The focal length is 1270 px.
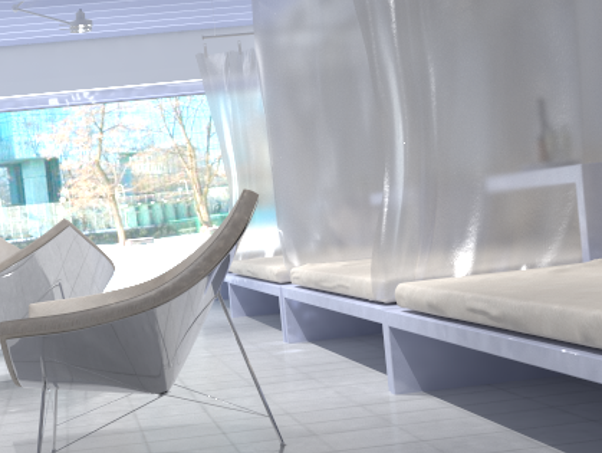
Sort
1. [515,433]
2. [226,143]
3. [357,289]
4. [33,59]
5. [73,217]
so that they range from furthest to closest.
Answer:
1. [73,217]
2. [33,59]
3. [226,143]
4. [357,289]
5. [515,433]

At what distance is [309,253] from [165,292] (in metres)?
3.49

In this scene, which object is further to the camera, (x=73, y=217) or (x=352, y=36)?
(x=73, y=217)

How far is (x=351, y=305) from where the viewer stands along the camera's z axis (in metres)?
5.14

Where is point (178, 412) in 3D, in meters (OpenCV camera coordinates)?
(-0.44, 0.67, 4.59)

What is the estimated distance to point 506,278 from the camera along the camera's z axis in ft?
13.2

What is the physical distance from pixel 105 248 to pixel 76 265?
7528 mm

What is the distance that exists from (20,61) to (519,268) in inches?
302

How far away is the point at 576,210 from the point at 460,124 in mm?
522

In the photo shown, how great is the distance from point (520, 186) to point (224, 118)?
4.48 metres

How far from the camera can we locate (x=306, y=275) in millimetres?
6140

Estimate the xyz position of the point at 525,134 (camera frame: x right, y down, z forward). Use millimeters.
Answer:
(808, -332, 4725)

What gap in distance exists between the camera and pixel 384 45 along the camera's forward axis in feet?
15.2

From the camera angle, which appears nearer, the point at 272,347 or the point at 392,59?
the point at 392,59

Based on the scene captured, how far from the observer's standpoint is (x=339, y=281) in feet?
17.8

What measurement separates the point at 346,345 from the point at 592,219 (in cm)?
192

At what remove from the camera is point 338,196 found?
681 cm

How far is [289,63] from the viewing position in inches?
267

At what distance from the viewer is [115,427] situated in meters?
4.34

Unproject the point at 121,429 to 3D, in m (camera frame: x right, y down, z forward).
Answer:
(-0.61, 0.69, 4.30)

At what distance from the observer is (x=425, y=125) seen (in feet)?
15.3

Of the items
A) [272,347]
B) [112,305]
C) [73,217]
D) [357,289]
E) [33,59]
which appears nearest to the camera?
[112,305]

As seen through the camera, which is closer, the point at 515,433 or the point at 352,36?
the point at 515,433
